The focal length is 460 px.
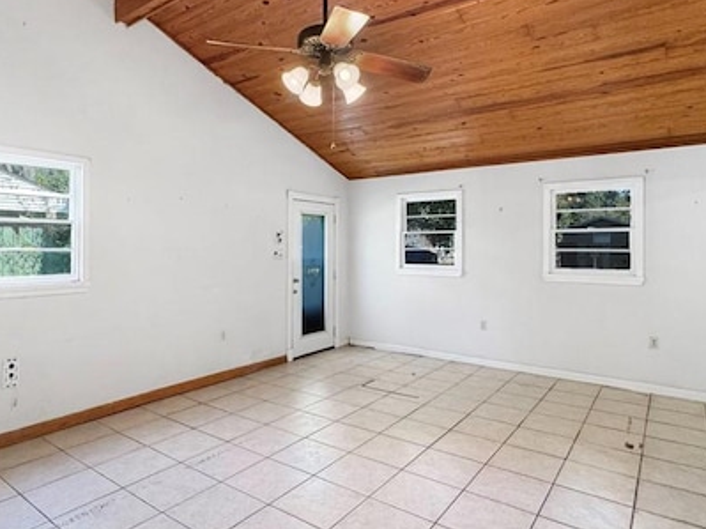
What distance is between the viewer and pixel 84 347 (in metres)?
3.64

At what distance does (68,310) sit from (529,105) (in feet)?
14.3

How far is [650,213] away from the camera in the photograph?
15.8 ft

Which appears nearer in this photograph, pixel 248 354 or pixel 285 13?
pixel 285 13

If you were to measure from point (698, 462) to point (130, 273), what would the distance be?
14.9ft

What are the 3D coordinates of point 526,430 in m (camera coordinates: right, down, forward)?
(1.35, 1.31, 3.77)

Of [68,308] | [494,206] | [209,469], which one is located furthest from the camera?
[494,206]

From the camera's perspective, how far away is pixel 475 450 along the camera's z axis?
134 inches

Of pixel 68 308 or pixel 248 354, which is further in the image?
pixel 248 354

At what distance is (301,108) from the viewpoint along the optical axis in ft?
16.5

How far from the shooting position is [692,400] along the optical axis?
4579mm

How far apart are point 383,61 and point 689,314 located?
398cm

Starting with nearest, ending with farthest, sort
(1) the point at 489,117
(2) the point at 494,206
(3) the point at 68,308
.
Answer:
(3) the point at 68,308, (1) the point at 489,117, (2) the point at 494,206

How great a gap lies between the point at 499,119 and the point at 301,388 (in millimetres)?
3336

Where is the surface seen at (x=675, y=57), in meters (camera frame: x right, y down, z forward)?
(2.34, -1.53, 3.55)

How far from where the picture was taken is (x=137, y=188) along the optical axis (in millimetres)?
4012

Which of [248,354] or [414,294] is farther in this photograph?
[414,294]

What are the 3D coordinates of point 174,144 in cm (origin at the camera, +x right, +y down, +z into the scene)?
(-174, -117, 431)

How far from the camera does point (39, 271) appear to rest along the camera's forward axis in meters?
3.43

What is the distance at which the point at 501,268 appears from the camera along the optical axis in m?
5.61

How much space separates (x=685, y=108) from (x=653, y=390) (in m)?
2.65

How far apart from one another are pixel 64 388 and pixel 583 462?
387cm

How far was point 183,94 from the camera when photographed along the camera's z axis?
14.3 ft
